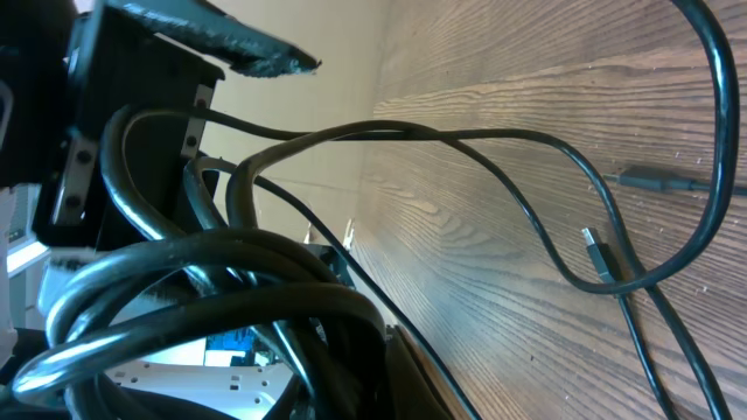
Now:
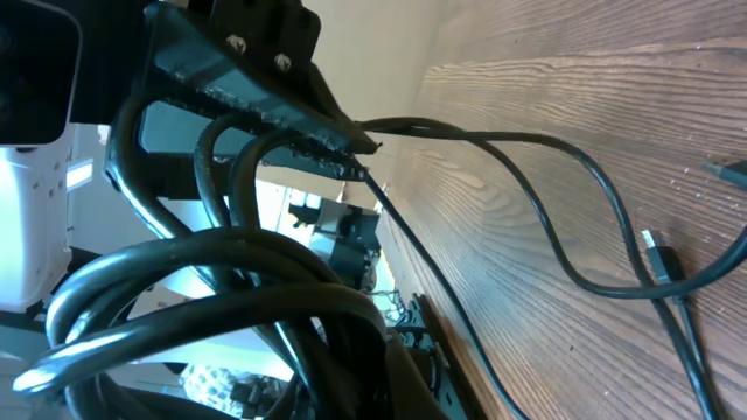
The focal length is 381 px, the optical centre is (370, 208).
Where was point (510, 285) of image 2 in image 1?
[472, 304]
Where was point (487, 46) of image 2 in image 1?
[424, 79]
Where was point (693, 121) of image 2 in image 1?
[597, 131]
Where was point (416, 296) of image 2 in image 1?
[390, 327]
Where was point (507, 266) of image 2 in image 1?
[466, 286]
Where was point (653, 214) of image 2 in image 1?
[579, 218]
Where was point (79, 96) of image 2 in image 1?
moved
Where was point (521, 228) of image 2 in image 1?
[474, 246]
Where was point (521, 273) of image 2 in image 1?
[479, 291]
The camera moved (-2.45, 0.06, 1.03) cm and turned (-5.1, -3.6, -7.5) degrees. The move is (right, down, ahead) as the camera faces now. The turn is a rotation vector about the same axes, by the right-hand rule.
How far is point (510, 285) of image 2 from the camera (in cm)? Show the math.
Same point in image 1: (472, 304)
Lens distortion: small
Corrected for the turn = (472, 304) rotated by (5.1, 3.6, 7.5) degrees = (484, 284)
Disparity in x = 484 - 510 = -26 px
Pixels from centre = 484 - 370 = 114 px
Depth = (focal length × move right - pixels from centre × move ahead) / disparity = (381 × (-2.45) - 114 × 1.03) / (-26) = (-933.45 - 117.42) / (-26) = -1050.87 / (-26) = 40.4 cm
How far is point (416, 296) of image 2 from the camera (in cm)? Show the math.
Same point in image 1: (390, 327)
Lens distortion: small
Corrected for the turn = (390, 327) rotated by (5.1, 3.6, 7.5) degrees = (400, 294)
Disparity in x = 400 - 416 = -16 px
Pixels from centre = 400 - 370 = 30 px
Depth = (focal length × move right - pixels from centre × move ahead) / disparity = (381 × (-2.45) - 30 × 1.03) / (-16) = (-933.45 - 30.9) / (-16) = -964.35 / (-16) = 60.3 cm
